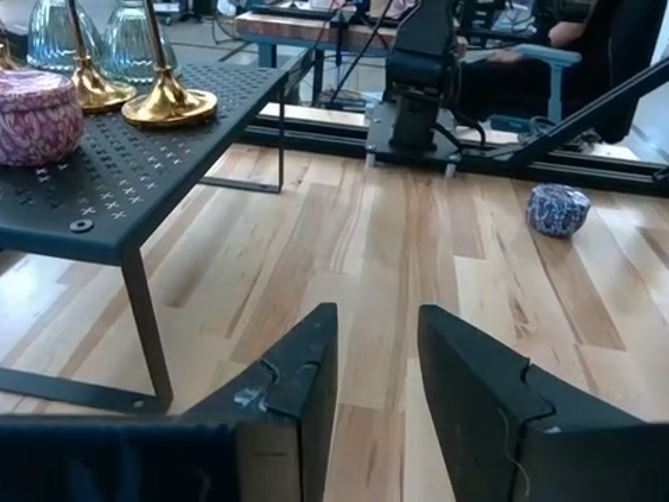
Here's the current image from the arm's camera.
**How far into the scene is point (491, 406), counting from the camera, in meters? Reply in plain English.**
Point (491, 406) has a depth from the camera of 0.066 m.

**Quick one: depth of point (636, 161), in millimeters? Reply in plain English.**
The depth of point (636, 161) is 622 mm.

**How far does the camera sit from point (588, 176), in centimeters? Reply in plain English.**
Seen from the camera, point (588, 176) lies at a depth of 58.9 cm.

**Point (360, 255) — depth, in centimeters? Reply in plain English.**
The camera is separated from point (360, 255) by 43.6 cm.

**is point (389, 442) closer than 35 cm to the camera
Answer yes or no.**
yes

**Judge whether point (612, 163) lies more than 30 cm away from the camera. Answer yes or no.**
yes

